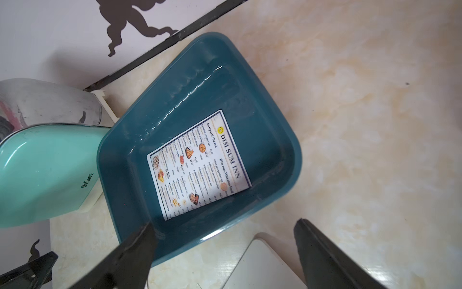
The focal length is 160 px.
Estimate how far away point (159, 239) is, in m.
0.340
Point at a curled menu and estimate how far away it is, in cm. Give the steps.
Location: (196, 166)
Edges: (180, 133), (208, 203)
Size in pixels = √((208 − 180)² + (203 − 133)²) = 75 px
Physical size ≈ 14.0 cm
Distance from the camera = focal length × physical size ÷ size in pixels = 160 × 14.0 ÷ 75 = 29.9 cm
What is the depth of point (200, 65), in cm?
28.4
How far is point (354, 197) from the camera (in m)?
0.221
